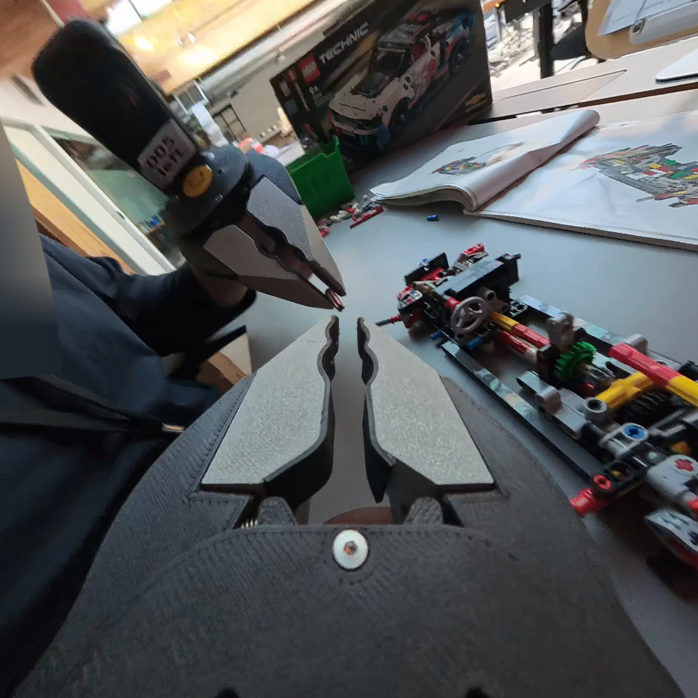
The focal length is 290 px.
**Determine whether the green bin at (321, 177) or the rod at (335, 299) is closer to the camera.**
the rod

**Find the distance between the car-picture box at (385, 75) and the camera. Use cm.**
65.8 centimeters

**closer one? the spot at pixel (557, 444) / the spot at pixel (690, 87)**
the spot at pixel (557, 444)

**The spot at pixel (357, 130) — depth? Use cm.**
74.0 centimeters

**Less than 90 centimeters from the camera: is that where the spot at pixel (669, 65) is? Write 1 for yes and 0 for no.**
1

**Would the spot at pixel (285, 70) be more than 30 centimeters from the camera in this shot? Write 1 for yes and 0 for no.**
1

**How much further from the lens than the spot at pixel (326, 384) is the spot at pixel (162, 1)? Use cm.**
441.1 centimeters

